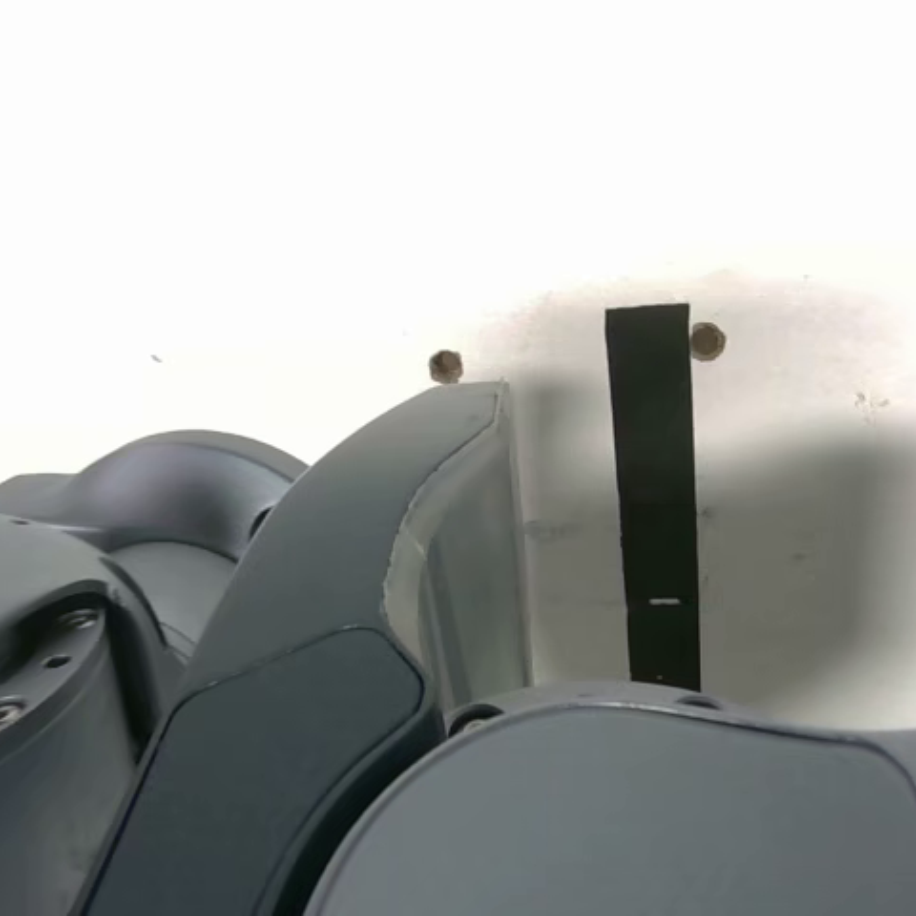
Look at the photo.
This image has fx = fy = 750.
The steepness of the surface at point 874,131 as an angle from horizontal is 0°.
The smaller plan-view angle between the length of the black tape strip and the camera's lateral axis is 82°.
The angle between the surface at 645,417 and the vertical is 90°.
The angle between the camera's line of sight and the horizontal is 68°.
